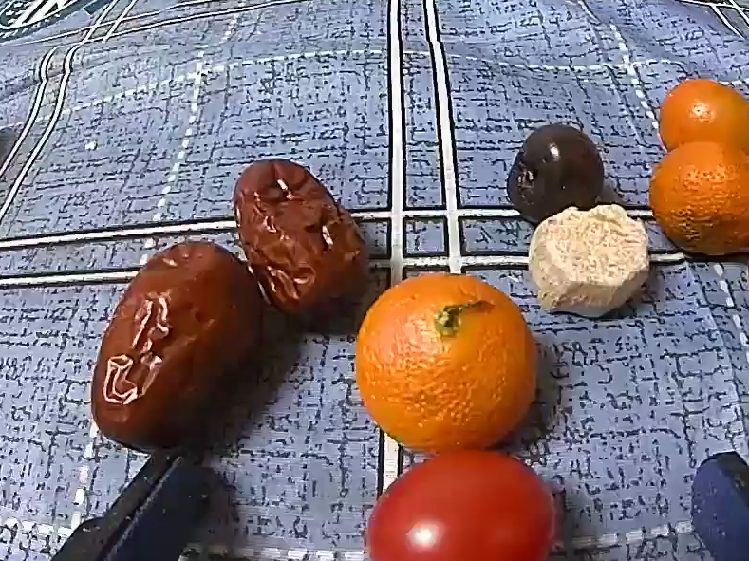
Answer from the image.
### Any idea how wide the dark plum located at (553,172) is, in mm?
25 millimeters.

### Who's closer to the camera, the red tomato located at (463,535) or the dark plum located at (553,172)?
The red tomato.

### How far is the red tomato located at (463,535) away from the dark plum located at (553,172), in mm?
89 millimeters.

